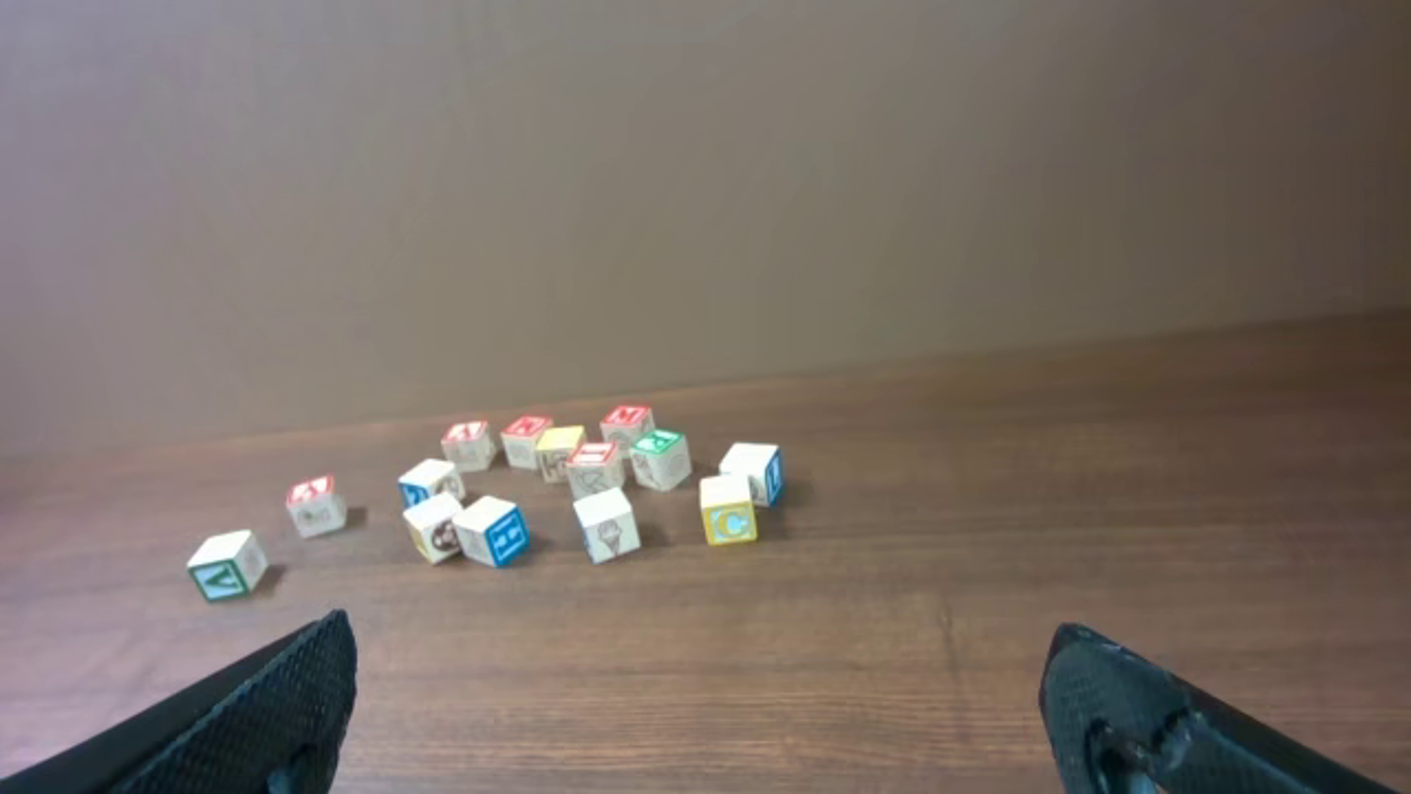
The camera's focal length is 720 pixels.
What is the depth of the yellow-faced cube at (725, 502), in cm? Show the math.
Real span ≈ 4.1 cm
Edges: (721, 474), (732, 542)
Apparent span = √((732 − 721)² + (542 − 474)²) = 69 px
Depth = focal length × real span ÷ apparent span = 720 × 4.1 ÷ 69 = 42.8 cm
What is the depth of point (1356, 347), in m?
0.516
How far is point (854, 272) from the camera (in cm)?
58.7
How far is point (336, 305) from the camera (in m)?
0.644
